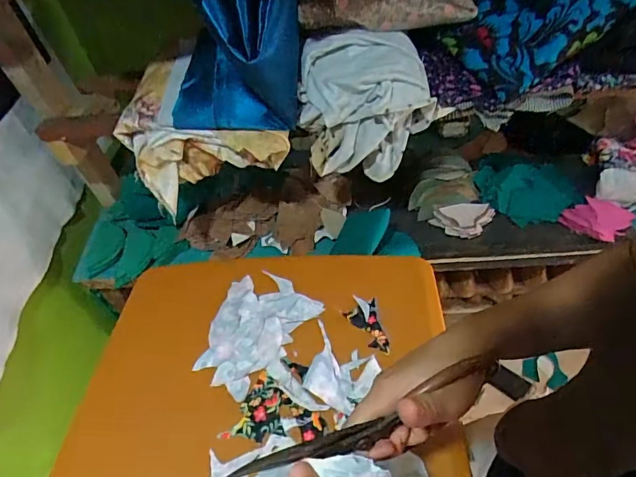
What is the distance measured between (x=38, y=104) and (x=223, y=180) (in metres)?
0.342

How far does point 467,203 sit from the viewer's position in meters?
0.842

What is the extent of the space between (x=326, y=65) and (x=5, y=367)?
0.749 metres

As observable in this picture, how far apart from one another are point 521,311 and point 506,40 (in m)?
0.437

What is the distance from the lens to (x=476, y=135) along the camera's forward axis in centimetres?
98.1

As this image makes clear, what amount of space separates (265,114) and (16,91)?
1.550 ft

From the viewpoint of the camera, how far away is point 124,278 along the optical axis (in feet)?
2.778

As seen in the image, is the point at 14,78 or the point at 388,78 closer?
the point at 388,78

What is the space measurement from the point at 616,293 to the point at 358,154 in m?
0.408

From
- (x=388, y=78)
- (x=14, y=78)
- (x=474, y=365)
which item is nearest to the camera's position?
(x=474, y=365)

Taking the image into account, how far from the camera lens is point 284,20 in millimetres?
604

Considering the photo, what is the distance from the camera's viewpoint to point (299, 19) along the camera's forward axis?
2.026ft

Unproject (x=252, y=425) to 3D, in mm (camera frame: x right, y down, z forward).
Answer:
(-79, 226, 547)

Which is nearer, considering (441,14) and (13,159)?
(441,14)

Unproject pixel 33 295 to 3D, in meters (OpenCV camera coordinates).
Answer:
(-0.538, 0.108, 0.872)

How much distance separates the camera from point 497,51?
60.6cm

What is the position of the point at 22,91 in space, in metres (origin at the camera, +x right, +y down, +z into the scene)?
(-0.505, -0.251, 0.788)

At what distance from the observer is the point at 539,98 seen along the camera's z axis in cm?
62.3

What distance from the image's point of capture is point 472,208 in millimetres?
800

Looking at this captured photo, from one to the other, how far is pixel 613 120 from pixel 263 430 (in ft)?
2.990

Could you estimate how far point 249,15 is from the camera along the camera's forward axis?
610 mm

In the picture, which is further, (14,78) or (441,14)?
(14,78)

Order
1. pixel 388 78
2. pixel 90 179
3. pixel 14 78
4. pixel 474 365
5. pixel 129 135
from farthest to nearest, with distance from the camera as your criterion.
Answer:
1. pixel 90 179
2. pixel 14 78
3. pixel 129 135
4. pixel 388 78
5. pixel 474 365
